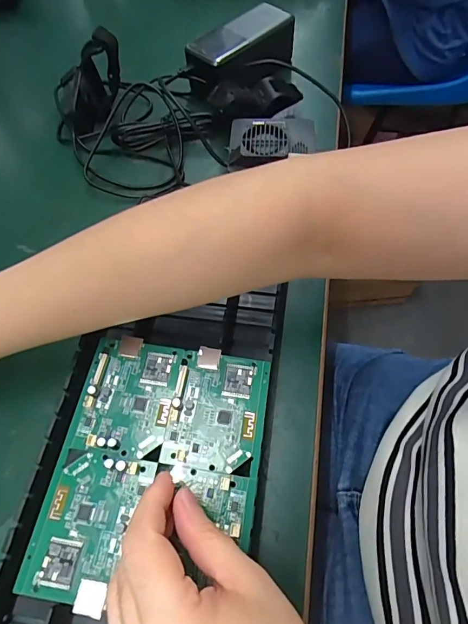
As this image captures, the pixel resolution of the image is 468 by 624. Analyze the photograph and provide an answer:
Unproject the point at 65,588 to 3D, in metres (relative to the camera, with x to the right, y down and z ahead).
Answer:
(-0.087, 0.142, 0.216)

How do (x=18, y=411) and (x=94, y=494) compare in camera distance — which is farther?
(x=18, y=411)

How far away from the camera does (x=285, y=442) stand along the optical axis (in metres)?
0.280

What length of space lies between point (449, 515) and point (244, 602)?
0.150 meters

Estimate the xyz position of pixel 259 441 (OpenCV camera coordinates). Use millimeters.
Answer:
(15, 79, 250)

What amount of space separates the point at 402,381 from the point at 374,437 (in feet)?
0.225

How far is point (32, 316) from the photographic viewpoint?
24.1 cm

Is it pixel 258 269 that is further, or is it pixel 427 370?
pixel 427 370

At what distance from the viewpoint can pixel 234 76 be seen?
405 millimetres

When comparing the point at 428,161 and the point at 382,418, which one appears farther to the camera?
the point at 382,418

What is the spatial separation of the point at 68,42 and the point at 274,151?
1.731 ft

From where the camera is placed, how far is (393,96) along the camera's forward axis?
2.913 feet

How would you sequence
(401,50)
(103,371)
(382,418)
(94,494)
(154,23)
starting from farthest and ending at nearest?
1. (401,50)
2. (154,23)
3. (382,418)
4. (103,371)
5. (94,494)

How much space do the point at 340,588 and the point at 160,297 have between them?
11.91 inches

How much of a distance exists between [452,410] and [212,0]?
2.130 feet

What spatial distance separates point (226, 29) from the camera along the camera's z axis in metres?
0.435

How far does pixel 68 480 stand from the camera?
9.42 inches

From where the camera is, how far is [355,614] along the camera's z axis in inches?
13.42

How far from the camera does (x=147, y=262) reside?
219mm

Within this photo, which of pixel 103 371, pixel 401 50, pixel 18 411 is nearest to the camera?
pixel 103 371

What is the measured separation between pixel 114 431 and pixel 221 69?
0.360 m

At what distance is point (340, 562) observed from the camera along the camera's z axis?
1.179ft

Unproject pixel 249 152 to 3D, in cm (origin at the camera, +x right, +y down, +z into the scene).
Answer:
(1.3, -13.4, 33.4)
